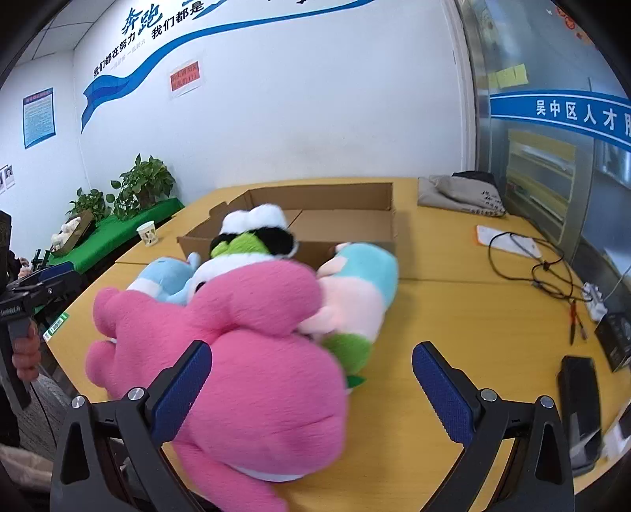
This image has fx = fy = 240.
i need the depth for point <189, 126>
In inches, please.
Close to 41.9 in.
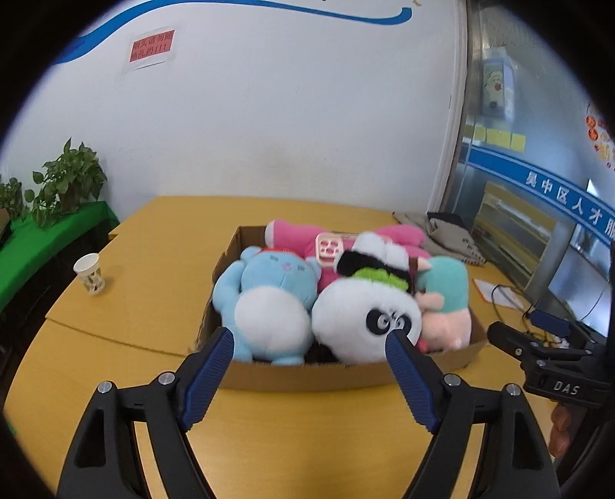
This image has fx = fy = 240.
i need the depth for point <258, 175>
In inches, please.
Close to 35.9 in.
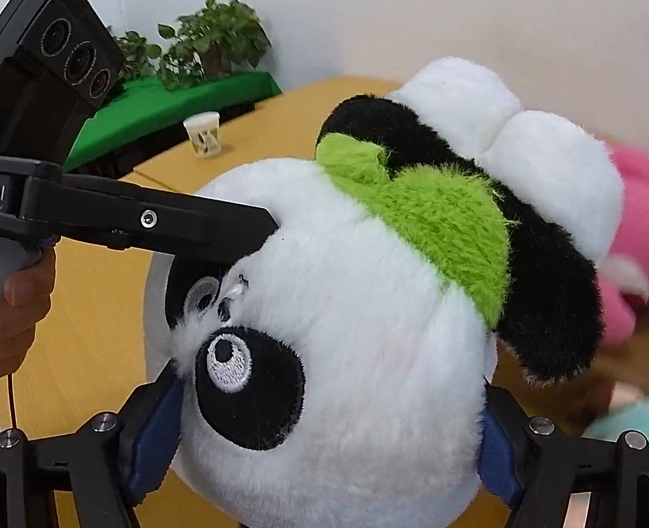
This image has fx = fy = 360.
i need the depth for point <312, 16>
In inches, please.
Close to 40.0 in.
